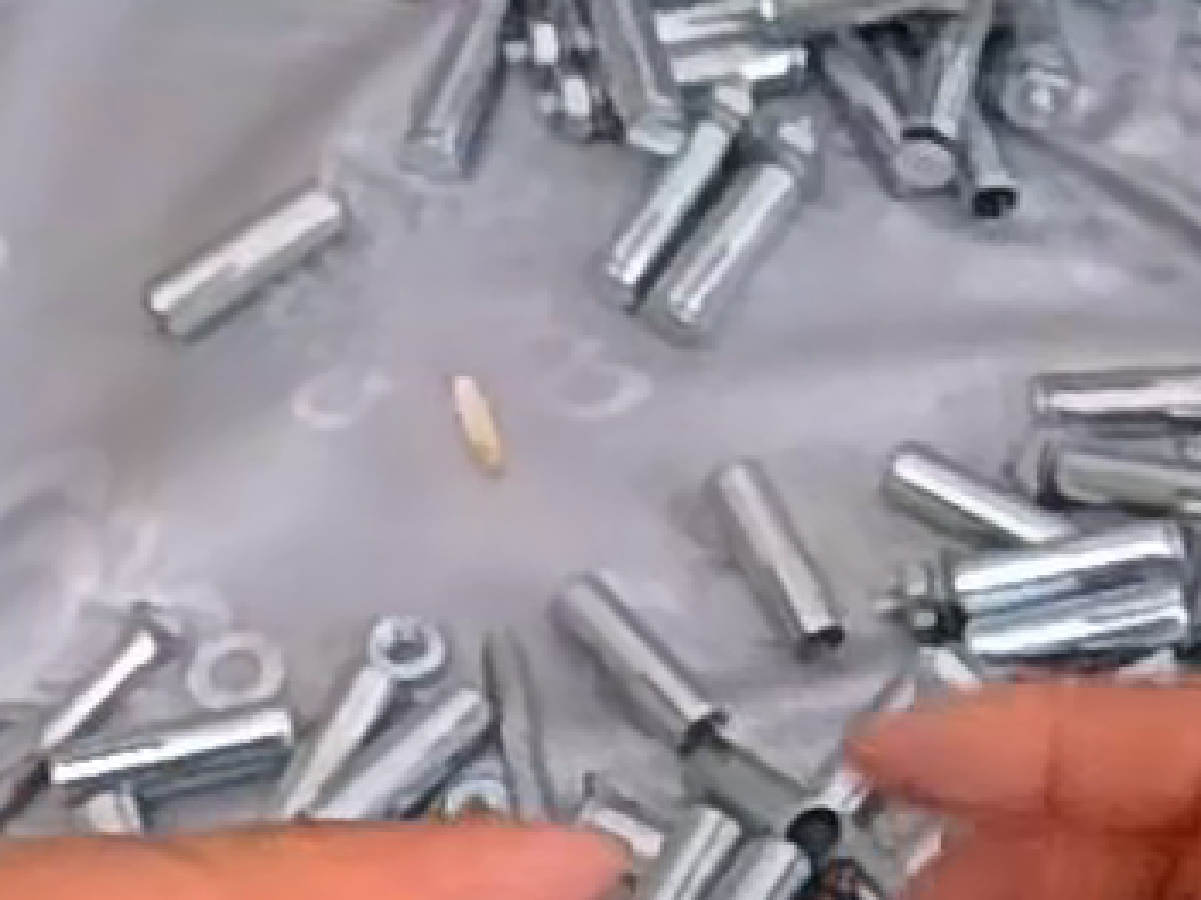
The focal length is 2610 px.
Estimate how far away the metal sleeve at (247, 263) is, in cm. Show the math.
Endpoints: (152, 329), (345, 199)
Actual size ≈ 4.4 cm
Size in pixels = √((345 − 152)² + (329 − 199)²) = 233 px
Depth = focal length × actual size ÷ size in pixels = 2610 × 4.4 ÷ 233 = 49.3 cm
